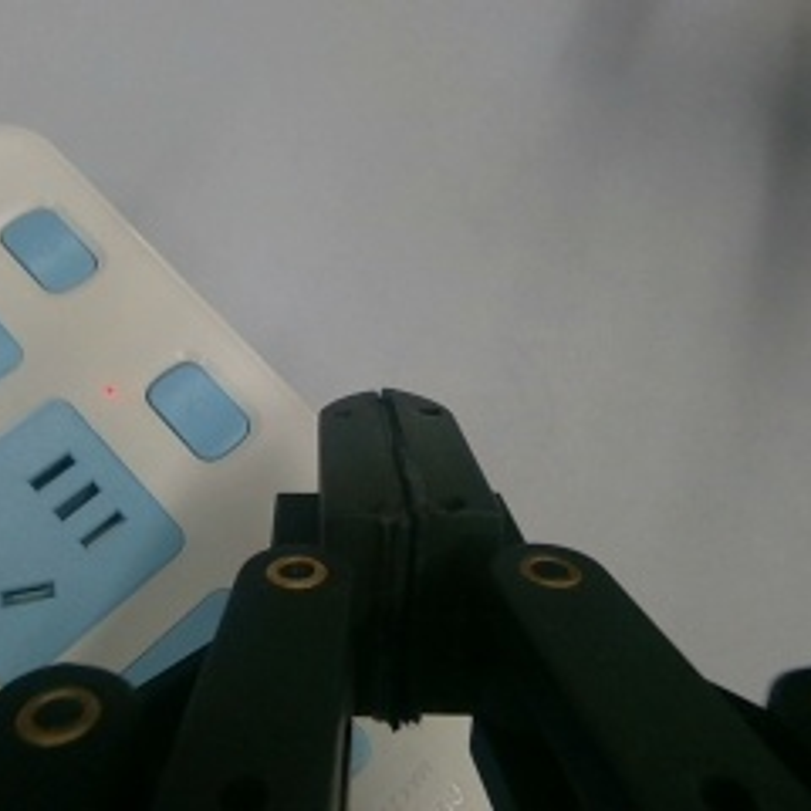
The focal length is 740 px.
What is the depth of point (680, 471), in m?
0.174
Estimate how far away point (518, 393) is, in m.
0.175
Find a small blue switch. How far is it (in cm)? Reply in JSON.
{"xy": [45, 244], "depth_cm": 13.7}
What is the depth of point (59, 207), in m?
0.141
